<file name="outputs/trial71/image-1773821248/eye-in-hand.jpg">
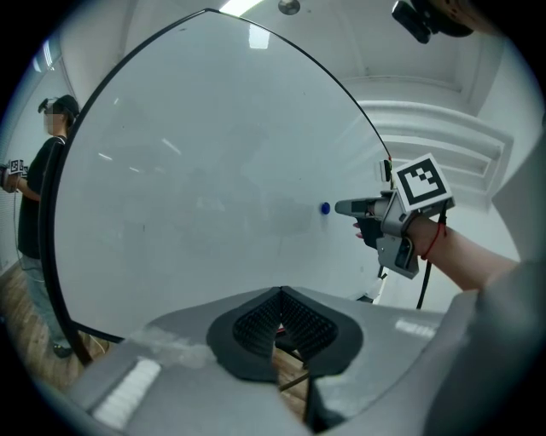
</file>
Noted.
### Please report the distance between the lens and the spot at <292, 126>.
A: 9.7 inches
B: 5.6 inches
A

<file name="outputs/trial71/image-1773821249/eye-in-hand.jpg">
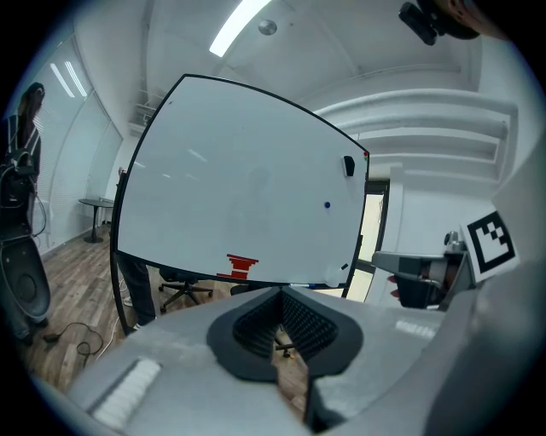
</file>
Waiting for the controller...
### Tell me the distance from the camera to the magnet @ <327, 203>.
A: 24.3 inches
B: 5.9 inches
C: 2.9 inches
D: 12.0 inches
A

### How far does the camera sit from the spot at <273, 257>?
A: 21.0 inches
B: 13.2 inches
A

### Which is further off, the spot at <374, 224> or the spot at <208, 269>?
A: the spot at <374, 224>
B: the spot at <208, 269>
A

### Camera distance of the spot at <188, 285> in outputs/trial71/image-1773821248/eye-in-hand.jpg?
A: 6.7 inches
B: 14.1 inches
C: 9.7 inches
A

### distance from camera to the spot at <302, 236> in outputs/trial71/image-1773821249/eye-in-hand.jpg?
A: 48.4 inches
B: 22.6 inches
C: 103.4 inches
B

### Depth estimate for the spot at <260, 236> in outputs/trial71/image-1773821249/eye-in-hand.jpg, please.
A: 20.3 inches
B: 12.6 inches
A

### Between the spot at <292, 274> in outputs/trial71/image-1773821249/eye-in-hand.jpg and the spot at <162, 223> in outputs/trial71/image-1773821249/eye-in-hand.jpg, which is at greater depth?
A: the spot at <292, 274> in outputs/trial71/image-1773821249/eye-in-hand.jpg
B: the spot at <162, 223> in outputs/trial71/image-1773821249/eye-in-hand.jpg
A

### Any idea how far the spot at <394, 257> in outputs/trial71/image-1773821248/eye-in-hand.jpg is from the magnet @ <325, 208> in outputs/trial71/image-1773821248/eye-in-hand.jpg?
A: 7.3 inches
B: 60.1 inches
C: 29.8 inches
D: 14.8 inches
A

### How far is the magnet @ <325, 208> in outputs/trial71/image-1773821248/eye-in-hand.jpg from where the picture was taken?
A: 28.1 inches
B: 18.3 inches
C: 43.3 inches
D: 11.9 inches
D

